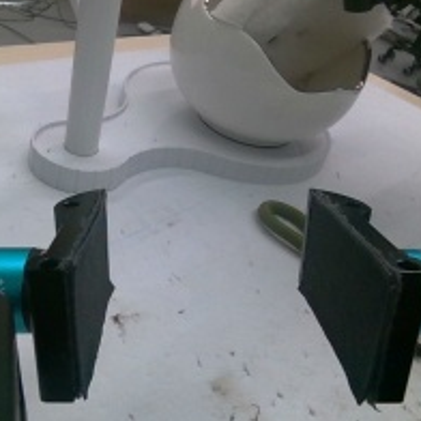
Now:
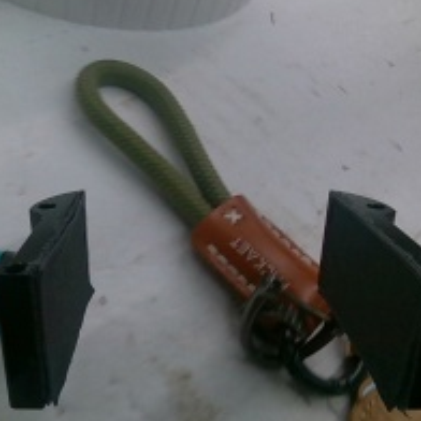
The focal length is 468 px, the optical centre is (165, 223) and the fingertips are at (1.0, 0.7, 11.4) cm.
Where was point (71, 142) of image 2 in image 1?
[266, 242]
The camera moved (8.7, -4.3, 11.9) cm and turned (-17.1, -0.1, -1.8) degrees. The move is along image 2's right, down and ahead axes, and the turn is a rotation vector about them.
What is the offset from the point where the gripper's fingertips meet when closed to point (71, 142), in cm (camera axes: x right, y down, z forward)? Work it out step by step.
Match in image 1: (266, 242)
Lens distortion: small
Without the rotation = (266, 242) rotated by (17.1, 0.1, 1.8) degrees = (272, 103)
Shift in x = 272 - 71 = 201 px
Pixels from centre = 272 - 165 = 107 px
Depth = (focal length · move right - pixels from centre · move ahead) / shift = (468 · 8.7 - 107 · 11.9) / 201 = (4071.6 - 1273.3) / 201 = 2798.3 / 201 = 13.9 cm
Right of the camera = (x - centre x) · depth / focal length = (71 - 165) · 13.9 / 468 = -2.8 cm
Down from the camera = (y - centre y) · depth / focal length = (142 - 223) · 13.9 / 468 = -2.4 cm
Offset = (right, down, depth) - fingertips = (-2.8, -2.4, 13.9) - (1.0, 0.7, 11.4) = (-3.8, -3.1, 2.5) cm
Would closing now pinch that exact spot? no
